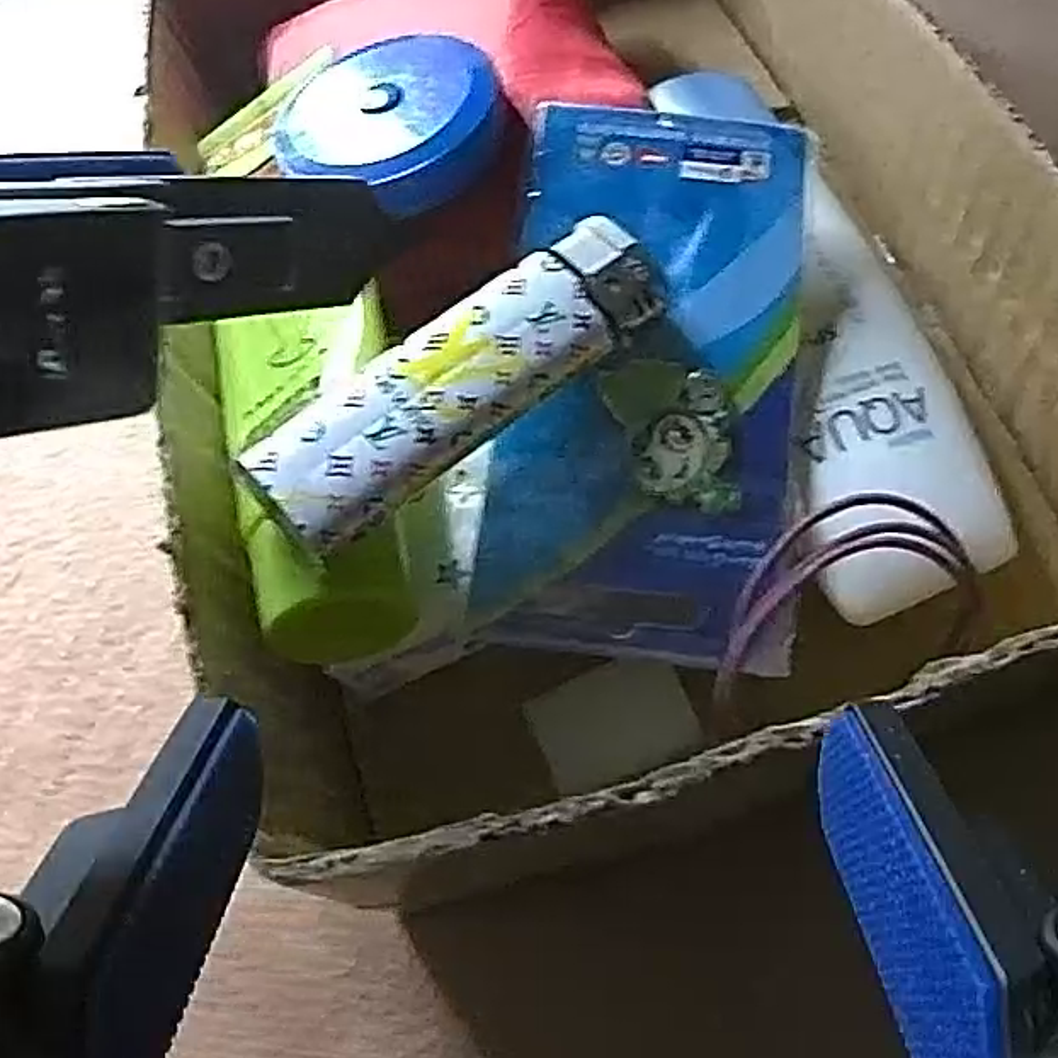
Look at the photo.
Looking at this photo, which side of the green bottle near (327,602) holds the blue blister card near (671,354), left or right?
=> Right.
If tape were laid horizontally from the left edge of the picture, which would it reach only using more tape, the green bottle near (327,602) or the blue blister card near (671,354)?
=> The blue blister card.
